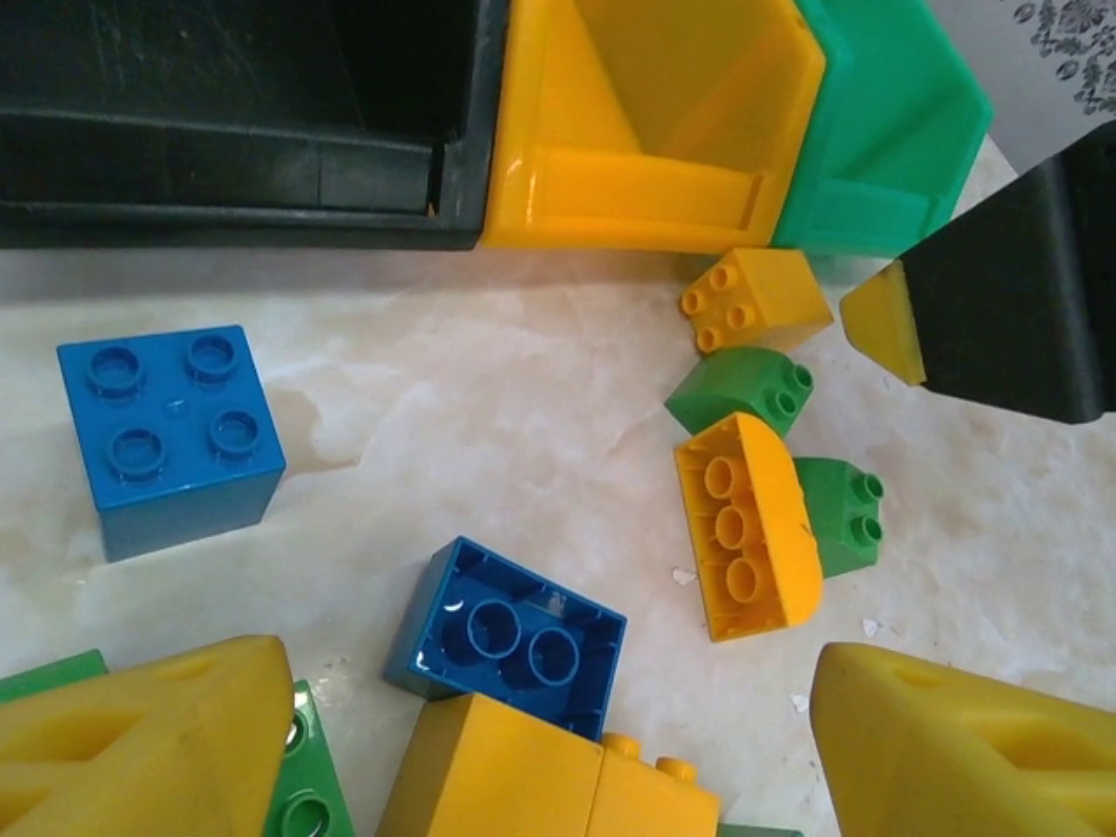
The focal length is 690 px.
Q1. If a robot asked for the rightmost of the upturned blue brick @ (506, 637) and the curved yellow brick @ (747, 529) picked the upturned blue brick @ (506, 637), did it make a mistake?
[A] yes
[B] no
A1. A

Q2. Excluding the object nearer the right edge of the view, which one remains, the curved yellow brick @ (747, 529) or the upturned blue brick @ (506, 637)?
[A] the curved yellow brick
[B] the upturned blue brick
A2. B

